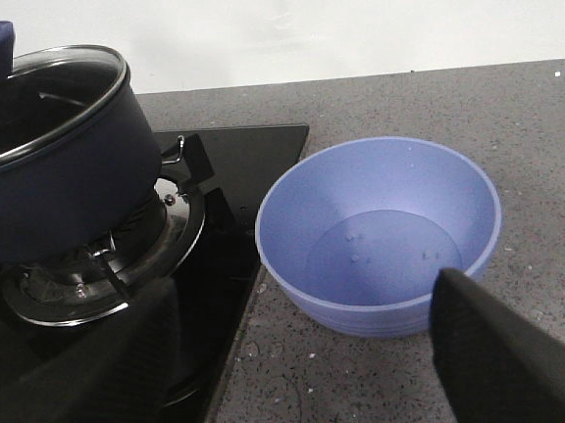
In this image, the lid knob @ (1, 30) sits on the gripper's left.
Measured at the fingertips, my distance to the light blue bowl @ (360, 224) is twenty-five centimetres.
The forward offset of the lid knob @ (1, 30) from the gripper's fingertips along the gripper's axis is twenty-three centimetres.
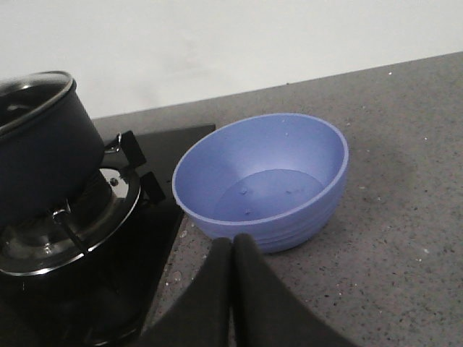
In this image, the light blue bowl @ (264, 177) sits on the gripper's right.
The forward offset of the light blue bowl @ (264, 177) from the gripper's fingertips along the gripper's axis is twenty-four centimetres.
